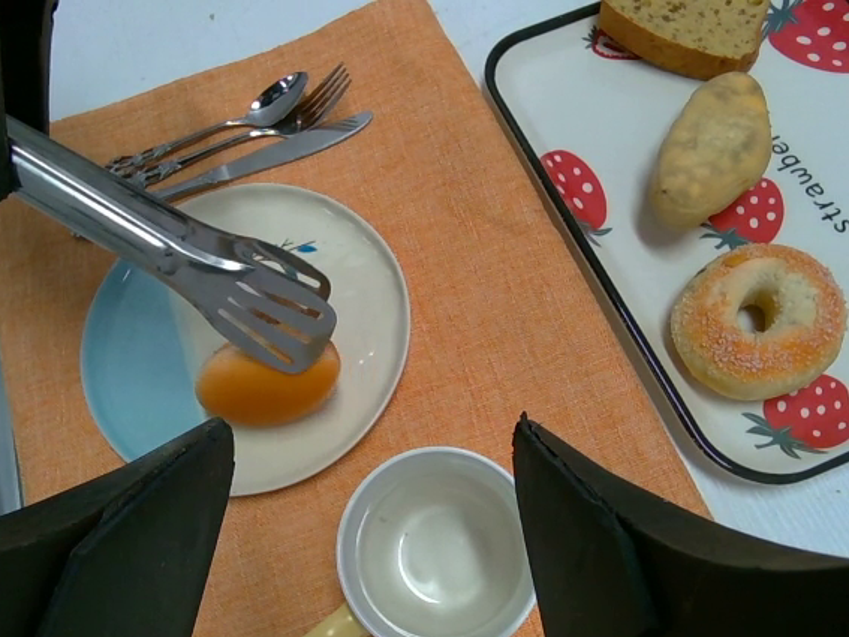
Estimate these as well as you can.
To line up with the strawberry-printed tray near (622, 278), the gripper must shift right.
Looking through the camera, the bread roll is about 0.307 m away.
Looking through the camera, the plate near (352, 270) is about 0.377 m away.
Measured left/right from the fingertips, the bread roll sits 0.063 m to the left.
